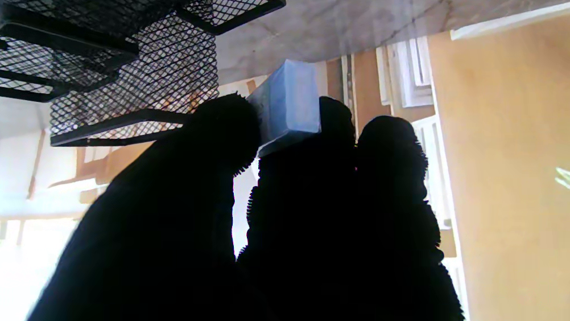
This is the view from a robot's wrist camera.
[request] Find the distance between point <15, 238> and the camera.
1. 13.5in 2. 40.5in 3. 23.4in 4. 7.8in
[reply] 3.
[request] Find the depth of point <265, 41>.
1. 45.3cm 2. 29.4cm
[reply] 2.
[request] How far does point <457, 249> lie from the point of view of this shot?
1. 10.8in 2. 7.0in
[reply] 1.
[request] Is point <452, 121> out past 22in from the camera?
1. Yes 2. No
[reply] 2.
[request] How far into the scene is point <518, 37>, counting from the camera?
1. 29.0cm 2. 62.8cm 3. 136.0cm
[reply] 1.
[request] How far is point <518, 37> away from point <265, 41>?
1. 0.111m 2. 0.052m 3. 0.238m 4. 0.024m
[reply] 3.
